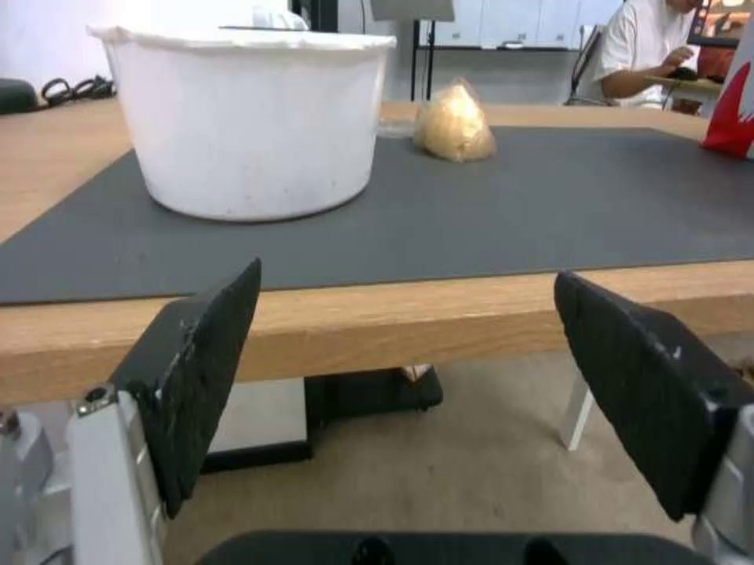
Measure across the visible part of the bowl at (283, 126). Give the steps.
Physical size ≈ 18.5 cm
Edge pixels: (126, 120), (376, 130)
Size in pixels = √((376 − 126)² + (130 − 120)²) = 250 px
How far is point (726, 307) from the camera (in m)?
0.251
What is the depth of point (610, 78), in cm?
191.0
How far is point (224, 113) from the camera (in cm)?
24.1
